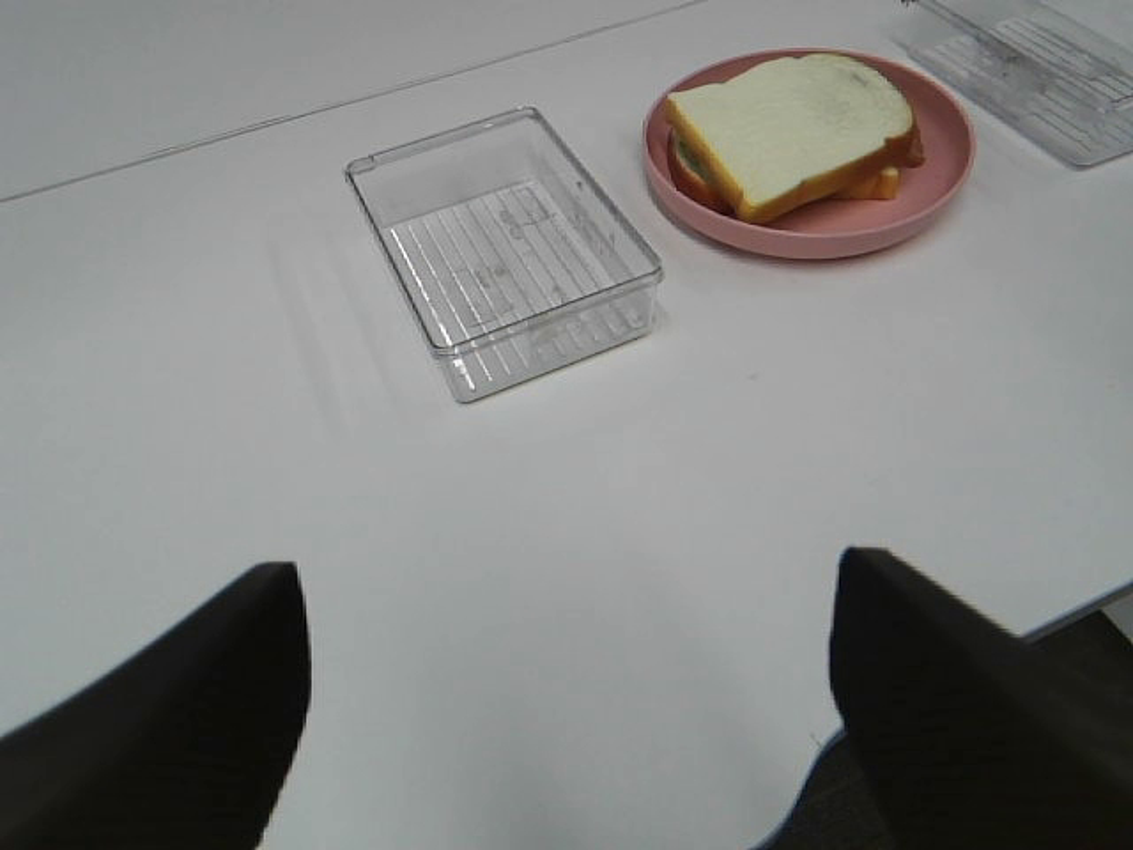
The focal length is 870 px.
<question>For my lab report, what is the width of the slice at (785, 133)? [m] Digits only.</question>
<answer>0.136</answer>
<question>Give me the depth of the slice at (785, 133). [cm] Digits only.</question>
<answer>54.2</answer>
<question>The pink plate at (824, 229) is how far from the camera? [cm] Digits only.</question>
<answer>54.2</answer>
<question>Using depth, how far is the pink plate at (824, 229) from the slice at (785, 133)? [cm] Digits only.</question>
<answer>6.4</answer>
